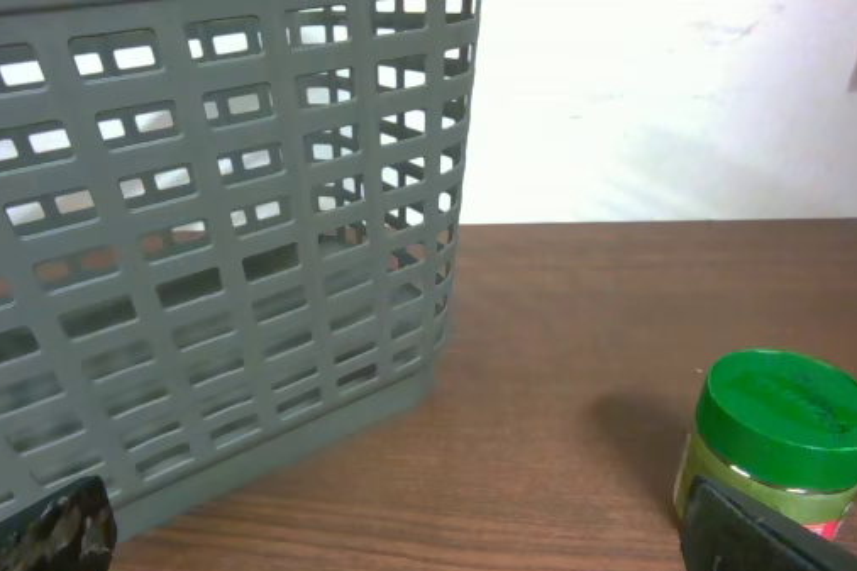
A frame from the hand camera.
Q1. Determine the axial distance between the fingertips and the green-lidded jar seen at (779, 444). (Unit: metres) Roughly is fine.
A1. 0.10m

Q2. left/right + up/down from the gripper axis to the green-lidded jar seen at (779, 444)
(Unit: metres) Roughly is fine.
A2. 0.15m right; 0.07m down

